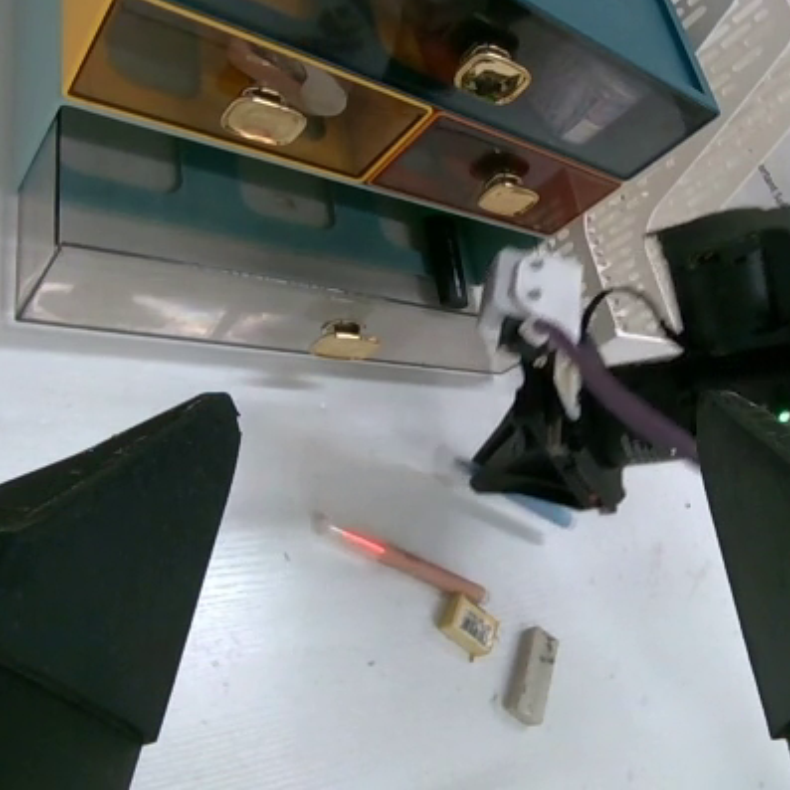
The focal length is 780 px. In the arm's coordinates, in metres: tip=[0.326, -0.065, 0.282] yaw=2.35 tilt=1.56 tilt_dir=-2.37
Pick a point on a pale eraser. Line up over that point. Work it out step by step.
Pale eraser: at (536, 655)
Where the gripper would land: (45, 682)
Error right in the picture ≈ 0.269 m
Error up in the picture ≈ 0.056 m
Picture right, in the arm's axes = (cos(yaw), sin(yaw)) = (cos(2.35), sin(2.35)) = (-0.703, 0.711)
Picture up, in the arm's axes = (-sin(yaw), cos(yaw)) = (-0.711, -0.703)
Move = error right × picture right + error up × picture up = 0.269 × (-0.703, 0.711) + 0.056 × (-0.711, -0.703) = (-0.229, 0.152) m
Goal = tip + move = (0.326, -0.065) + (-0.229, 0.152) = (0.097, 0.087) m
Length of the move = √((-0.229)² + 0.152²) = 0.275 m
Lined up before the move (within 0.02 m)? 0.275 ≥ 0.02, so no
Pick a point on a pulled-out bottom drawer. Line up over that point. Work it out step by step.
Pulled-out bottom drawer: at (156, 233)
Where the gripper would land: (45, 682)
Error right in the picture ≈ -0.021 m (as if seen from straight overhead; perspective puts the point's pixel right of the landing spot)
Error up in the picture ≈ 0.236 m
Picture right, in the arm's axes = (cos(yaw), sin(yaw)) = (cos(2.35), sin(2.35)) = (-0.703, 0.711)
Picture up, in the arm's axes = (-sin(yaw), cos(yaw)) = (-0.711, -0.703)
Move = error right × picture right + error up × picture up = -0.021 × (-0.703, 0.711) + 0.236 × (-0.711, -0.703) = (-0.153, -0.181) m
Goal = tip + move = (0.326, -0.065) + (-0.153, -0.181) = (0.173, -0.246) m
Length of the move = √((-0.153)² + (-0.181)²) = 0.237 m
Lined up before the move (within 0.02 m)? 0.237 ≥ 0.02, so no
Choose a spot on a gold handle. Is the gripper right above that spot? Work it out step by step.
Gold handle: at (488, 74)
Where the gripper would land: (45, 682)
Error right in the picture ≈ 0.066 m
Error up in the picture ≈ 0.254 m
Picture right, in the arm's axes = (cos(yaw), sin(yaw)) = (cos(2.35), sin(2.35)) = (-0.703, 0.711)
Picture up, in the arm's axes = (-sin(yaw), cos(yaw)) = (-0.711, -0.703)
Move = error right × picture right + error up × picture up = 0.066 × (-0.703, 0.711) + 0.254 × (-0.711, -0.703) = (-0.227, -0.132) m
Goal = tip + move = (0.326, -0.065) + (-0.227, -0.132) = (0.099, -0.197) m
Length of the move = √((-0.227)² + (-0.132)²) = 0.263 m
Lined up (within 0.02 m)? 0.263 ≥ 0.02, so no
